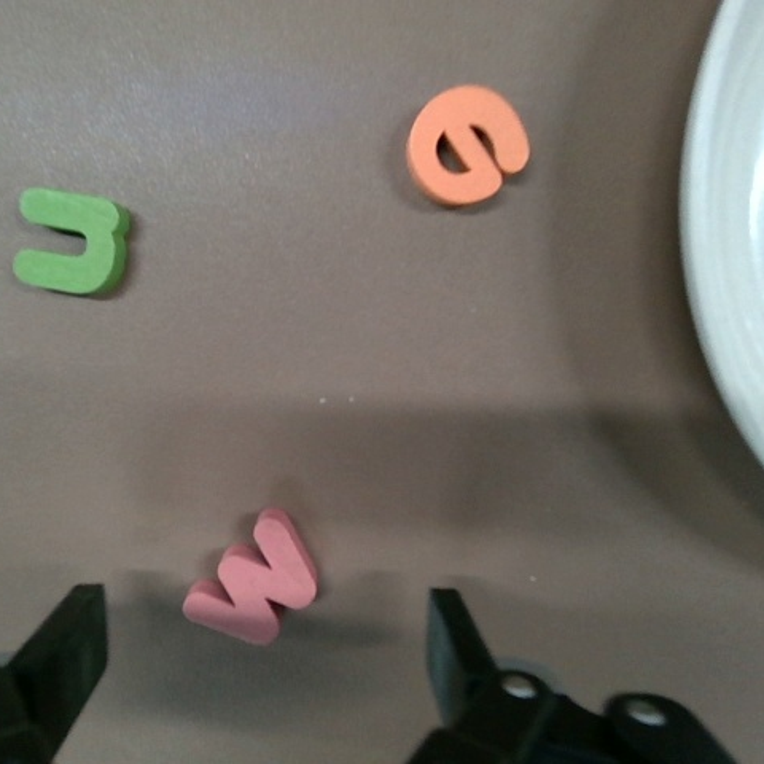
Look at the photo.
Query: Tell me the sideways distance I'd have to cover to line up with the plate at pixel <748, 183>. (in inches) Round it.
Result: right 4
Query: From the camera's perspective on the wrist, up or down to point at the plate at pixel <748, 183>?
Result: up
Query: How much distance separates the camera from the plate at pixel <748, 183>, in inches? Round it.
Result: 5
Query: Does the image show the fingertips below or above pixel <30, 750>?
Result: above
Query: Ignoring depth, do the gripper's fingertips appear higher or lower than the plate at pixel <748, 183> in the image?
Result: lower
